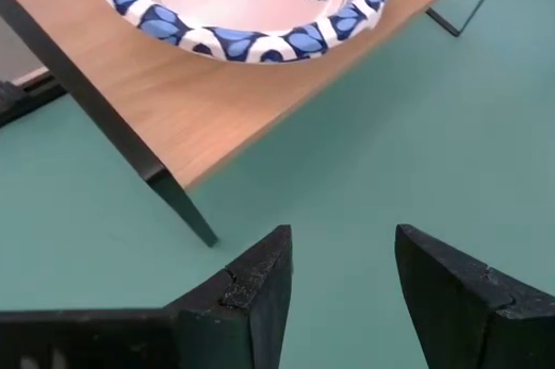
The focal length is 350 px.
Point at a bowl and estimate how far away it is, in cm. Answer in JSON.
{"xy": [278, 34], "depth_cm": 17.1}
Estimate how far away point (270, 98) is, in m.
0.232
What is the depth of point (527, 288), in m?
0.066
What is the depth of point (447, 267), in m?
0.074
